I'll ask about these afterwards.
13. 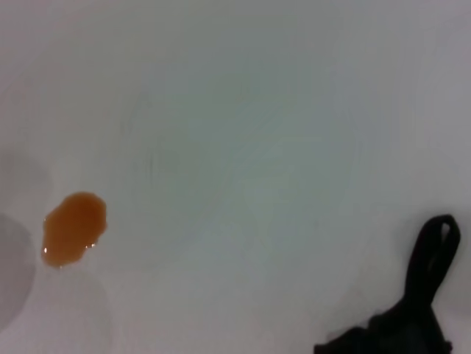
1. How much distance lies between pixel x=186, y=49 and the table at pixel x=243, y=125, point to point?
2.7 inches.
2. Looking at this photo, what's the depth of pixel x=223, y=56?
11.4 inches.
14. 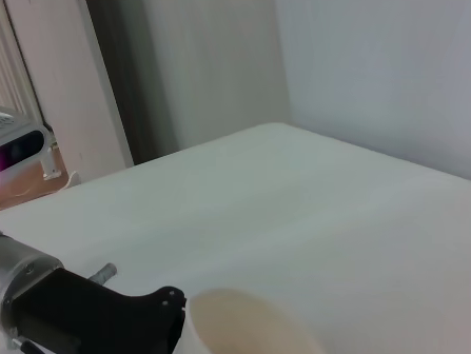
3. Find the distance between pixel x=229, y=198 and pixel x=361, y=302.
11.2 inches.
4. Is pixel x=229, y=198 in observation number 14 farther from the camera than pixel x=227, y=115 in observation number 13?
Yes.
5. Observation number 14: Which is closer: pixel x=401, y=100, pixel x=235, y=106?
Pixel x=401, y=100.
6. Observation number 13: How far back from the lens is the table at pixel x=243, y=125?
10.7 inches.
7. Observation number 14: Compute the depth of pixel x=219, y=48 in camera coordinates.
51.1 inches.
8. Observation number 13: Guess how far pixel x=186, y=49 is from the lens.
11.6 inches.
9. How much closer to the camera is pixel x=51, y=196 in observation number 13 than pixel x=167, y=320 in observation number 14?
3.5 inches.
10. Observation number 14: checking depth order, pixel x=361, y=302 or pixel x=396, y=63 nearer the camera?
Pixel x=361, y=302.
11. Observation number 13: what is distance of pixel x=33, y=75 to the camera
11.9 inches.
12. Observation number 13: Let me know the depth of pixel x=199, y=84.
11.2 inches.
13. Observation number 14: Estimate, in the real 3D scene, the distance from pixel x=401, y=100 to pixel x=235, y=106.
21.6 inches.
